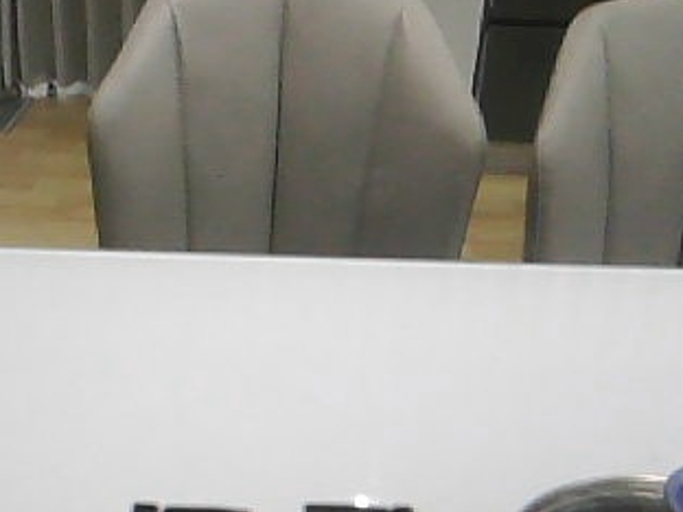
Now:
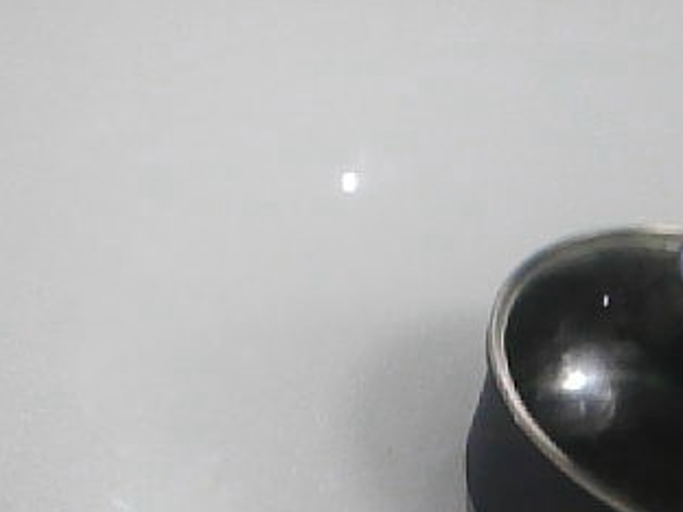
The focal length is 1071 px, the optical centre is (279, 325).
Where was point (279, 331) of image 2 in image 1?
out of view
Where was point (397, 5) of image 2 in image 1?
[398, 300]
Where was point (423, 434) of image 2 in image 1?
out of view
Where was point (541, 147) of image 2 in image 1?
[539, 418]
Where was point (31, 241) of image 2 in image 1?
[63, 509]
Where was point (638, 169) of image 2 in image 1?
[632, 436]
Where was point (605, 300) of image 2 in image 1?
out of view
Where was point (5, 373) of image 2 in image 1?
out of view
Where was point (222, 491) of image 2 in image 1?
out of view
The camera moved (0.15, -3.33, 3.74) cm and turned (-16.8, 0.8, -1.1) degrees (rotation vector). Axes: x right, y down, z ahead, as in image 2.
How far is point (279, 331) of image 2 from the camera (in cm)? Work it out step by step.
Same point in image 1: out of view, so can't triangulate
Depth ~ 53.5 cm
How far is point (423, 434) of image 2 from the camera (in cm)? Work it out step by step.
Same point in image 1: out of view, so can't triangulate
Depth ~ 49.4 cm
